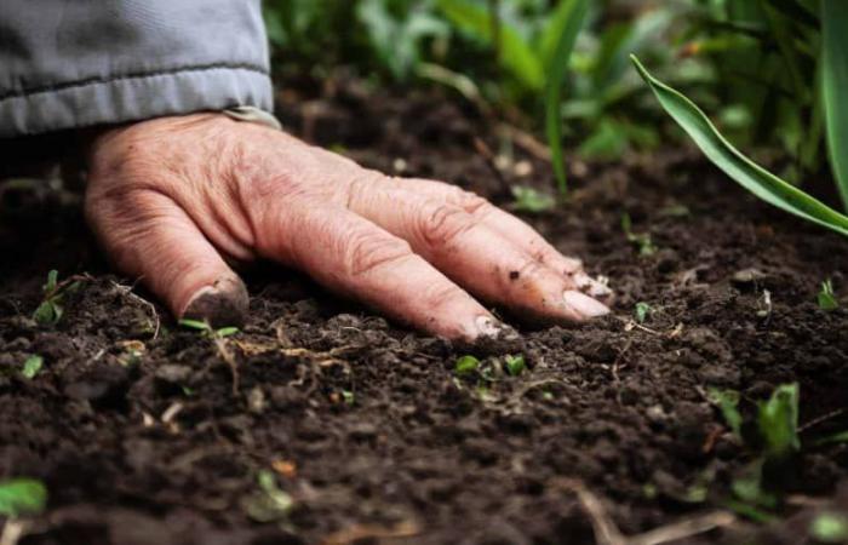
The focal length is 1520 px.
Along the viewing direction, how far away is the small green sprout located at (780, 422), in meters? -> 0.456 meters
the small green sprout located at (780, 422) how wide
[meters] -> 0.012 meters
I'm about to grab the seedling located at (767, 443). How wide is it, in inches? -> 0.8 inches
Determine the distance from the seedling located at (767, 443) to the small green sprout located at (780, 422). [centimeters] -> 0.9 centimeters
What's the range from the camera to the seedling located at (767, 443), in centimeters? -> 46.1 centimeters
